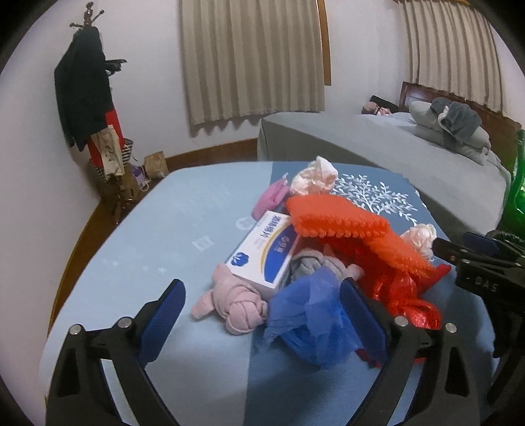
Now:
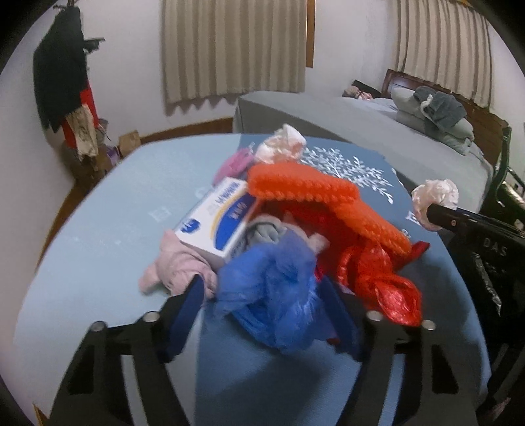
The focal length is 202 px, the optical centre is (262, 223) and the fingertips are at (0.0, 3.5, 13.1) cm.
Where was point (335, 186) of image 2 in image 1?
[370, 223]
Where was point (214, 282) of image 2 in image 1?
[265, 310]
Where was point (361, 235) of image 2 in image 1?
[392, 267]
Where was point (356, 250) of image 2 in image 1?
[387, 279]
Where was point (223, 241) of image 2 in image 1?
[272, 273]
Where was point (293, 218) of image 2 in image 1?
[332, 250]
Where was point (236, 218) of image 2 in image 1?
[282, 251]
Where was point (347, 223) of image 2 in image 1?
[380, 256]
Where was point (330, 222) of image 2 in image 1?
[364, 253]
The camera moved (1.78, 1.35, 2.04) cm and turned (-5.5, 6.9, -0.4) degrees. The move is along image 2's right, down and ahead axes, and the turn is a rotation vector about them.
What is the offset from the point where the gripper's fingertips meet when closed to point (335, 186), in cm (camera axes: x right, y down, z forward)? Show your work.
Same point in image 1: (370, 223)
Lens distortion: too large to triangulate
Estimated depth: about 15.2 cm
Right of the camera: about 5.9 cm
Down from the camera: about -3.0 cm
Offset = (right, down, depth) - fingertips = (5.9, -3.0, 15.2) - (0.0, 3.5, 13.1) = (5.9, -6.5, 2.1) cm
Would the fingertips close on that exact spot? no
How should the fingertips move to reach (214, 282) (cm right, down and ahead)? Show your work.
Same point in image 1: (265, 310)
Lens distortion: too large to triangulate
Estimated depth: about 13.9 cm
Right of the camera: about -3.5 cm
Down from the camera: about 4.3 cm
Offset = (right, down, depth) - fingertips = (-3.5, 4.3, 13.9) - (0.0, 3.5, 13.1) = (-3.5, 0.8, 0.8) cm
Would the fingertips close on that exact spot? maybe
